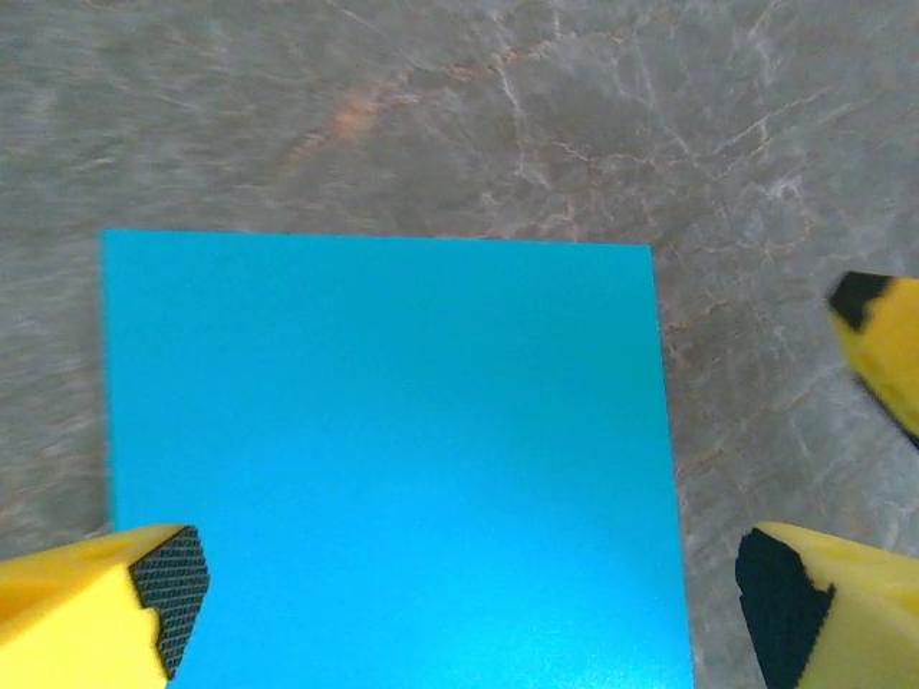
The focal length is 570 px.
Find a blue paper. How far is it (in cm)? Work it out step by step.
Position in the image: (407, 434)
Edge pixels: (111, 460), (669, 460)
Span in the image = 669 - 111 = 558 px
Actual span ≈ 19.0 cm
Distance = focal length · actual span / span in the image = 570 · 19.0 / 558 = 19.4 cm
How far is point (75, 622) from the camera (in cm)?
6.9
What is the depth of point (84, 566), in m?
0.078
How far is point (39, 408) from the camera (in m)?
0.139
